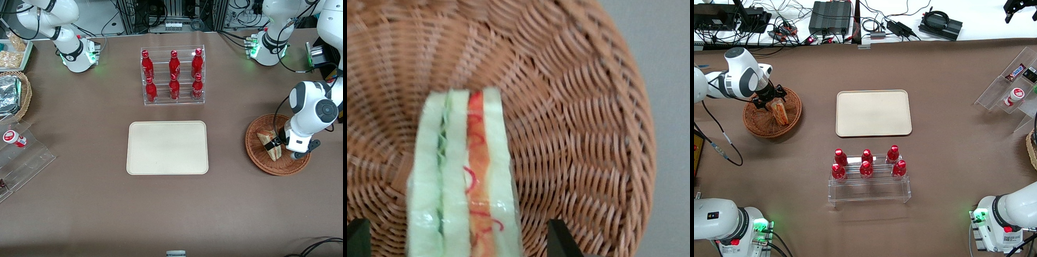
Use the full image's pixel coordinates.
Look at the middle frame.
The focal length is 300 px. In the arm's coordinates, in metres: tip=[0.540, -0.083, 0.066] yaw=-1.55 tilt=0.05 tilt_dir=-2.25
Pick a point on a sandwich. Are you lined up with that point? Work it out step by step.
Sandwich: pixel (464, 209)
Spot straight below the gripper: (461, 224)
Gap right in the image ≈ 0.002 m
Gap up in the image ≈ 0.018 m
Image right, in the arm's axes = (cos(yaw), sin(yaw)) = (cos(-1.55), sin(-1.55)) = (0.021, -1.000)
Image up, in the arm's axes = (-sin(yaw), cos(yaw)) = (1.000, 0.021)
Move = gap right * image right + gap up * image up = 0.002 * (0.021, -1.000) + 0.018 * (1.000, 0.021) = (0.018, -0.002) m
New position = tip + move = (0.540, -0.083) + (0.018, -0.002) = (0.558, -0.085) m
Length of the move = sqrt(0.018^2 + (-0.002)^2) = 0.018 m
Lined up (within 0.02 m)? 0.018 < 0.02, so yes
